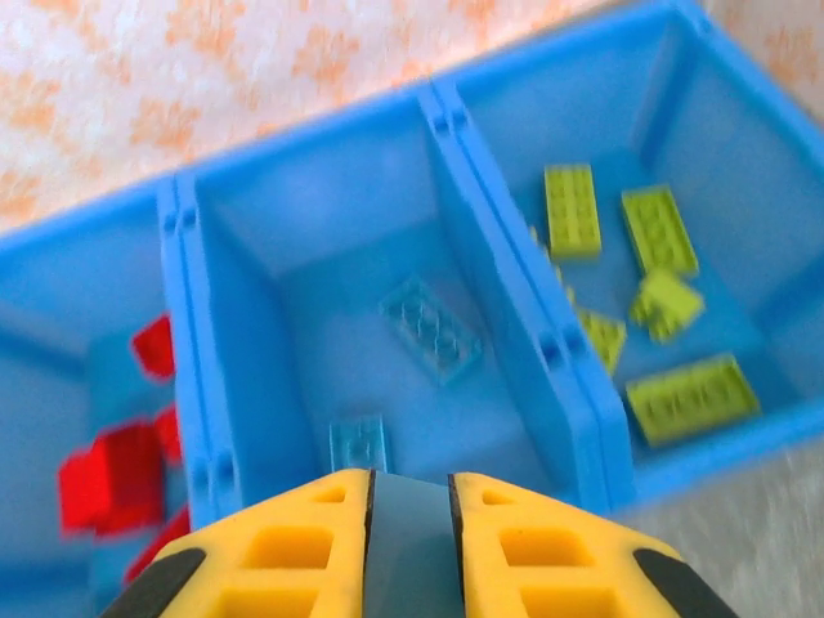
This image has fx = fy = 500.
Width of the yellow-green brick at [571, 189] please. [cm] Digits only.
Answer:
3.2
